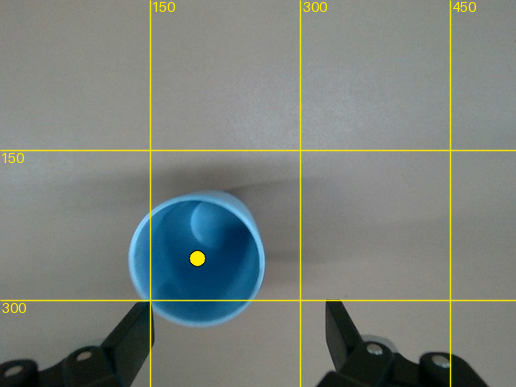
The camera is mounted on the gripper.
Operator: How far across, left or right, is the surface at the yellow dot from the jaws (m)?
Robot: Left 0.042 m.
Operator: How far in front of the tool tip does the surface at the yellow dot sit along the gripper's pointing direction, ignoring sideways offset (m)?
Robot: 0.106 m.
